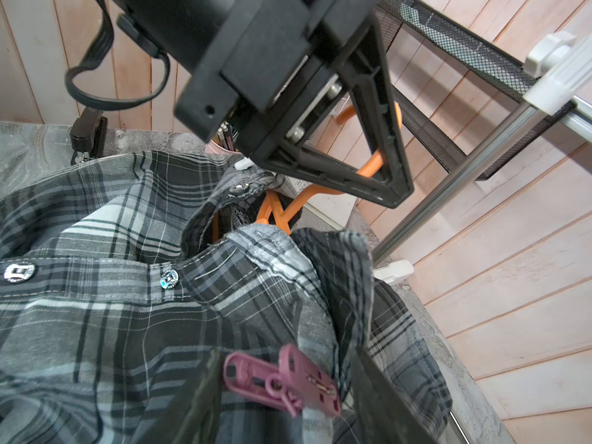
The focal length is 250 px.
Operator: Guess how far point [552, 248] is from the lens. Use inches.
Robot: Point [552, 248] is at a depth of 16.3in.
Operator: Guess how far point [504, 23] is from the lens. Use inches.
Robot: Point [504, 23] is at a depth of 16.7in.
Operator: Guess how far point [33, 230] is from the lens. Use inches.
Robot: Point [33, 230] is at a depth of 6.7in.
Operator: Guess how far point [80, 256] is from the lens. Use inches.
Robot: Point [80, 256] is at a depth of 6.1in.
Operator: Guess how far point [254, 298] is from the lens. Use inches.
Robot: Point [254, 298] is at a depth of 5.9in.
Operator: Guess how far point [58, 33] is from the lens. Use inches.
Robot: Point [58, 33] is at a depth of 16.3in.
